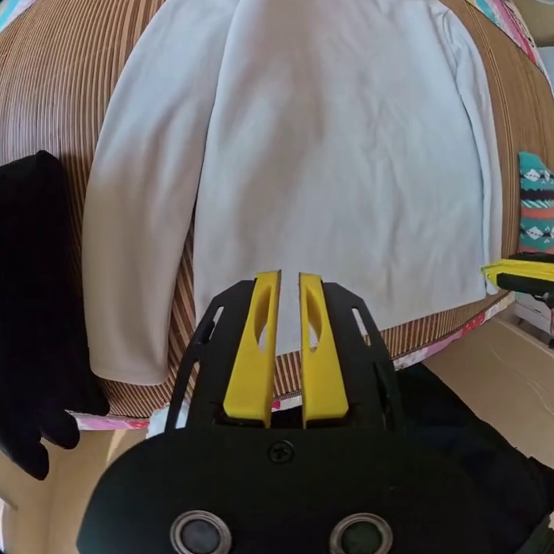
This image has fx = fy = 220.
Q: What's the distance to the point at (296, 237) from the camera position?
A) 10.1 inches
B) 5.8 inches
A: A)
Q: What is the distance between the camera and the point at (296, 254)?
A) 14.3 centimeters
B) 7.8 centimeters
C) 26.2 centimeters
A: C)
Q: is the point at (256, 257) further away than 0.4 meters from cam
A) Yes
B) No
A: B)
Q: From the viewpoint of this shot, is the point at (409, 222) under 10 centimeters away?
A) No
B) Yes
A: A)
